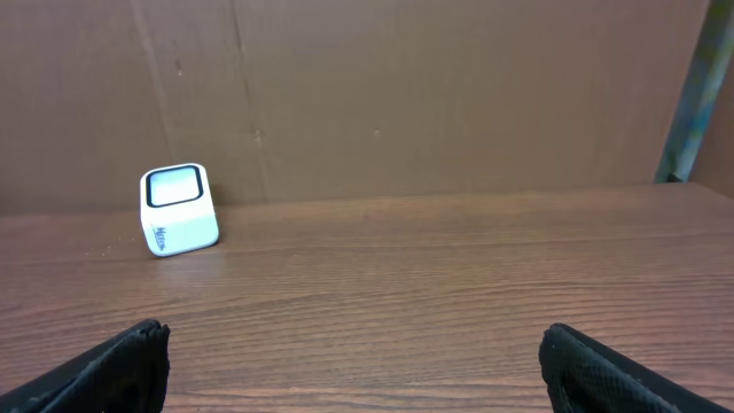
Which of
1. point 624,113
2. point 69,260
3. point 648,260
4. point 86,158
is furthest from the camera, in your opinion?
point 86,158

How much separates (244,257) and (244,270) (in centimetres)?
2.9

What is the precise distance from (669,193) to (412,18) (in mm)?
493

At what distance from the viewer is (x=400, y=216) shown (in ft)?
1.87

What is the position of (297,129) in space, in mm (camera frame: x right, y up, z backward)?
(-106, 122, -596)

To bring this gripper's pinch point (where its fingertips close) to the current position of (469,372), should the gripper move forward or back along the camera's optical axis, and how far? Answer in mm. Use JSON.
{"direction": "forward", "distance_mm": 211}

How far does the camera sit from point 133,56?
0.55 meters

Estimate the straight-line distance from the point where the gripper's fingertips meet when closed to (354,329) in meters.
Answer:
0.28

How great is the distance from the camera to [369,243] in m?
0.50

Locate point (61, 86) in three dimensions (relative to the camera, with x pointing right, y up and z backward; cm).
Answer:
(-46.9, 18.4, -57.1)

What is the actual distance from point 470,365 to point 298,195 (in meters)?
0.42

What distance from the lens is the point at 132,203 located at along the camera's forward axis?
657mm

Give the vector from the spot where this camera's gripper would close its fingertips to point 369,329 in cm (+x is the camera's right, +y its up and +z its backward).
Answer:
(0.6, -8.5, -26.2)

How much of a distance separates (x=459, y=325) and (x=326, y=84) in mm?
395

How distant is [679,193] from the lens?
23.26 inches

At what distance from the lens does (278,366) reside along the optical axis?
1.058 feet

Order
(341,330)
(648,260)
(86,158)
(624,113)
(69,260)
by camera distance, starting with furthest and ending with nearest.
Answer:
(86,158)
(624,113)
(69,260)
(648,260)
(341,330)

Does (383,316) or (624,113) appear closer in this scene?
(383,316)

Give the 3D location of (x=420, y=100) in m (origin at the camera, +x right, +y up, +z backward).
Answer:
(0.088, 0.162, -0.576)

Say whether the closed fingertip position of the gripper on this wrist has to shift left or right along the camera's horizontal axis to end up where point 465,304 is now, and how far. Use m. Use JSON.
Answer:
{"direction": "right", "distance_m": 0.104}

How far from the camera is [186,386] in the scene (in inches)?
12.12

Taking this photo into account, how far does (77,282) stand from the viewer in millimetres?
453

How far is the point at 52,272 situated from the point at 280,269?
303 millimetres

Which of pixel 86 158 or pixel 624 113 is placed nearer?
pixel 624 113

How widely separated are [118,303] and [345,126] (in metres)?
0.39

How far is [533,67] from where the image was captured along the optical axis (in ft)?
1.81

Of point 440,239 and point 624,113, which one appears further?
point 624,113
